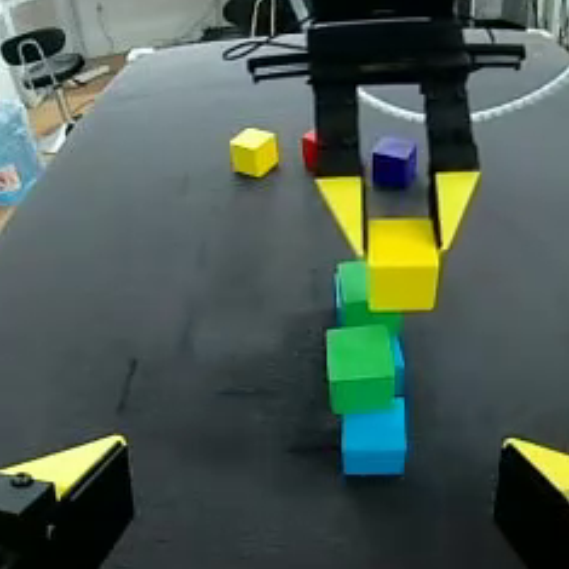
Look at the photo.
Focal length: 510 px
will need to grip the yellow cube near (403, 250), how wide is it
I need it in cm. 2.9 cm
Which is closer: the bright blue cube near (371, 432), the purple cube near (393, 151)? the bright blue cube
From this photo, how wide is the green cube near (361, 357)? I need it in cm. 3.0 cm
